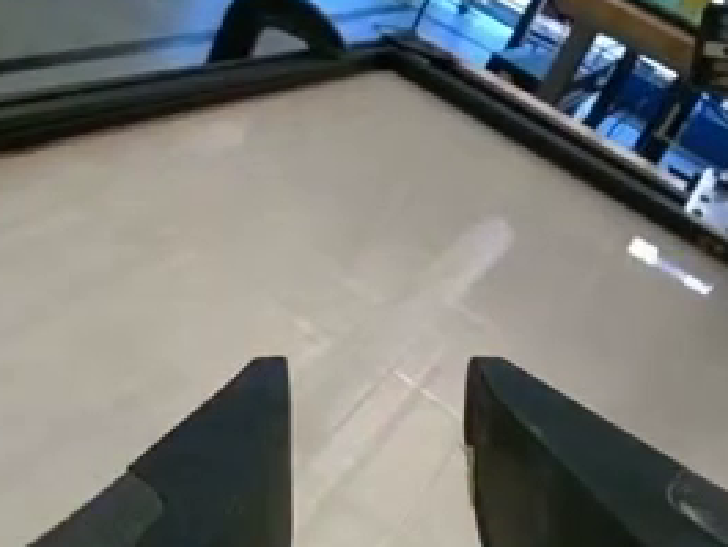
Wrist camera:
**distance camera pixel (589, 265)
Report lengths in mm.**
614 mm

**What's the distance to pixel (325, 408) from the camera position (mm)?**
365 mm

**depth from camera for pixel (528, 397)
Report lengths in mm.**
95 mm

**From this vantage point, how far off is pixel (484, 377) (mm)?**
103 mm

